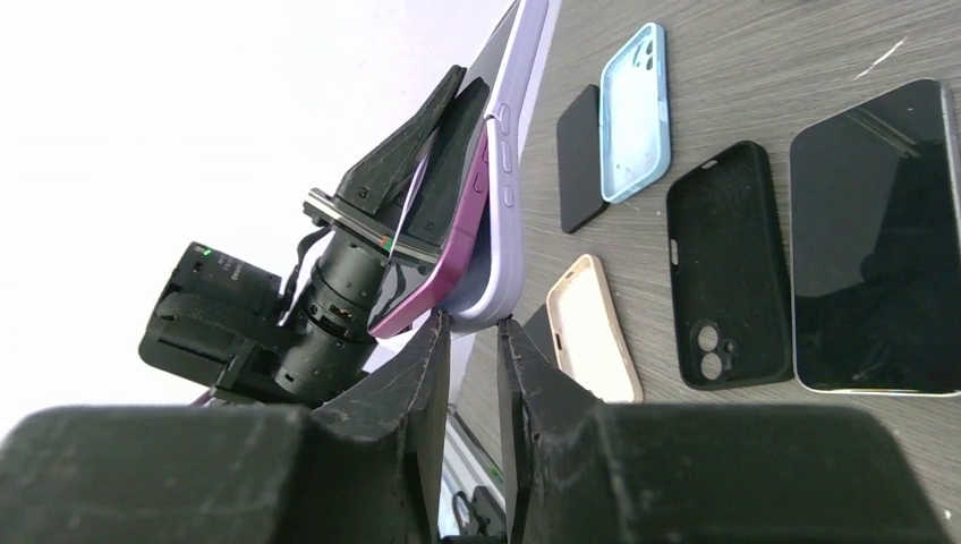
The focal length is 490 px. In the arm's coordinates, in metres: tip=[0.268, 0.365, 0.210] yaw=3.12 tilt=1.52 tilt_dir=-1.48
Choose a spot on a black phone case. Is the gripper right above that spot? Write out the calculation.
Black phone case: at (729, 266)
Going straight down, the gripper lands at: (473, 328)
Offset right in the picture ≈ -0.040 m (measured parallel to the ground, though from here the point appears right of the landing spot)
Offset up in the picture ≈ 0.101 m
Picture right, in the arm's axes = (cos(yaw), sin(yaw)) = (cos(3.12), sin(3.12)) = (-1.000, 0.022)
Picture up, in the arm's axes = (-sin(yaw), cos(yaw)) = (-0.022, -1.000)
Move = offset right · picture right + offset up · picture up = -0.040 · (-1.000, 0.022) + 0.101 · (-0.022, -1.000) = (0.038, -0.102) m
Target = tip + move = (0.268, 0.365) + (0.038, -0.102) = (0.306, 0.263) m
Distance to move = √(0.038² + (-0.102)²) = 0.109 m
Lined up (within 0.02 m)? 0.109 ≥ 0.02, so no
